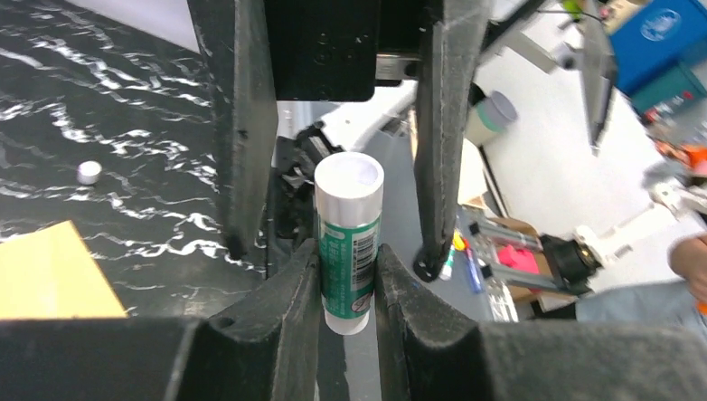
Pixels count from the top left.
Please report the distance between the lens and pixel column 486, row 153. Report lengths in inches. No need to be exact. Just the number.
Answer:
113
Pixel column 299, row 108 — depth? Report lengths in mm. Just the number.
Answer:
781
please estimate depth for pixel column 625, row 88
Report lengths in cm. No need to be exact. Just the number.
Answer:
225
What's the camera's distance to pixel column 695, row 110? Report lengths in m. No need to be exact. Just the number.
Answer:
2.08
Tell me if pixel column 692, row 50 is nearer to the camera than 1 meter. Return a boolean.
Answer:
False
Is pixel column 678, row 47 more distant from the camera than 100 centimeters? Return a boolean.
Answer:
True
